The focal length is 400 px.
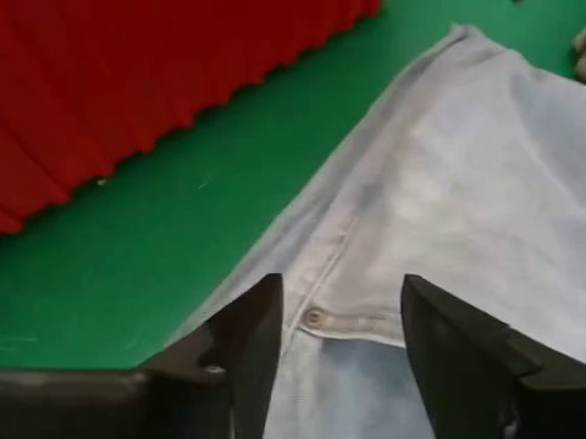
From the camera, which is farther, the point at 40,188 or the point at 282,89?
the point at 282,89

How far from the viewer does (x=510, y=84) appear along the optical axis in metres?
0.234

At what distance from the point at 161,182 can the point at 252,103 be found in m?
0.094

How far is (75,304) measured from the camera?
0.775ft

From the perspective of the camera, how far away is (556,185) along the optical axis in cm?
21.3

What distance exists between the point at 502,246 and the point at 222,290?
14.9cm

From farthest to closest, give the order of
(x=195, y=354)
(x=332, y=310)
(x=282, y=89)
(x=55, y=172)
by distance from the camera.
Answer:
(x=282, y=89) → (x=55, y=172) → (x=332, y=310) → (x=195, y=354)

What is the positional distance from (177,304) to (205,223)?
0.055m

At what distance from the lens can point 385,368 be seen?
18.3cm

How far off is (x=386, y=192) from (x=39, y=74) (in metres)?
0.171

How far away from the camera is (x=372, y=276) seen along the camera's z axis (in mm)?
175

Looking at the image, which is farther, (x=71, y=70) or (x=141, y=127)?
(x=141, y=127)

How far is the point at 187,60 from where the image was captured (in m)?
0.234

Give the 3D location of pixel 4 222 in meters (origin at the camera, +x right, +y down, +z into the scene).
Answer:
(-0.171, 0.002, 0.232)

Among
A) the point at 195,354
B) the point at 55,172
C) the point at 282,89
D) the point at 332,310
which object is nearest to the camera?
the point at 195,354

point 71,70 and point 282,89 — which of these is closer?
point 71,70

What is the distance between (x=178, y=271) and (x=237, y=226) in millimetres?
46

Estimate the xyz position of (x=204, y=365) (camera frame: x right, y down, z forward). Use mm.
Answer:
(-13, 22, 59)

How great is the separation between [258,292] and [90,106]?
0.573ft

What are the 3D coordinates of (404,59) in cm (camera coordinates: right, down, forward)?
(9.3, -13.3, 32.7)

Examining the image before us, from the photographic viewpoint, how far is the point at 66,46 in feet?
0.588

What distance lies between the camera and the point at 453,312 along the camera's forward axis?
0.260 feet

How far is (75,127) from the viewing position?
21.6cm
